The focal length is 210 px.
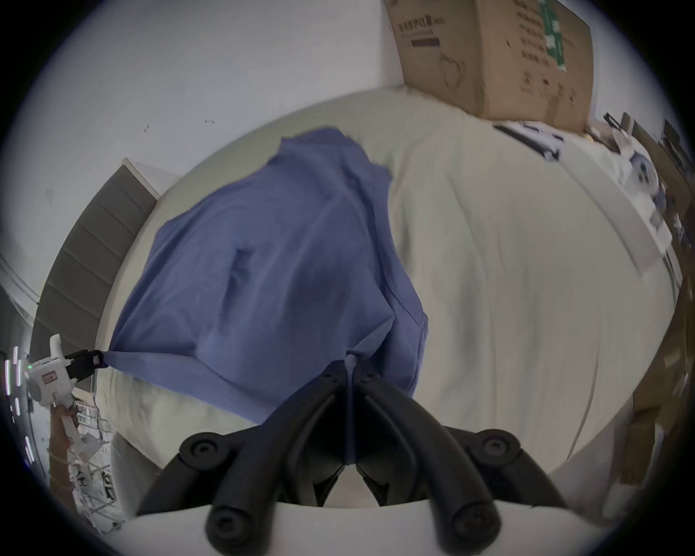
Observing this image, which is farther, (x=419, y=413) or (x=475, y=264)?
(x=475, y=264)

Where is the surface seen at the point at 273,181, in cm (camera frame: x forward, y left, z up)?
(25.2, 10.1, 13.4)

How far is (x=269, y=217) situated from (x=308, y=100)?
2.790 ft

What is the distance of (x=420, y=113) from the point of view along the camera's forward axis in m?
0.378

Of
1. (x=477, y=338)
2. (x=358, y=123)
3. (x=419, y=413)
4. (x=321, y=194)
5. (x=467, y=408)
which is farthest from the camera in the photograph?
(x=358, y=123)

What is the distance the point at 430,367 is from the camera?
14.2 cm

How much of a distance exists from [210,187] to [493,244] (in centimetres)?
65.7

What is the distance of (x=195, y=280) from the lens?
0.721 ft

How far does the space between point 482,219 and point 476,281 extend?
8.3 centimetres

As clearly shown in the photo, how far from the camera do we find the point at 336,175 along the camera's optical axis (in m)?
0.230

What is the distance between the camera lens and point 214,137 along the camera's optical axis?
0.722m

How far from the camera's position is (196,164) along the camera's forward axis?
2.662 ft

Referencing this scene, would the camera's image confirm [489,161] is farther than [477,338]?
Yes

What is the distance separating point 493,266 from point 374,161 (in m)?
0.233

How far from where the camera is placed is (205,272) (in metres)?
0.221

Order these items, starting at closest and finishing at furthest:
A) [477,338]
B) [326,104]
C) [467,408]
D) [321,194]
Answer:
[467,408]
[477,338]
[321,194]
[326,104]

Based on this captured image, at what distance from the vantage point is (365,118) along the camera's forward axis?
41.5cm

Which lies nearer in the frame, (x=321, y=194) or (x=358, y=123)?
(x=321, y=194)

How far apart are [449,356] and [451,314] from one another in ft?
0.116

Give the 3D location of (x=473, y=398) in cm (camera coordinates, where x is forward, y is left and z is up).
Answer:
(12.0, -9.5, -9.1)

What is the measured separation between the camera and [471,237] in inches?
7.37

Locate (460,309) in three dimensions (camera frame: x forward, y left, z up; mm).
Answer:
(157, -96, -26)

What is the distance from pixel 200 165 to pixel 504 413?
1.234 metres
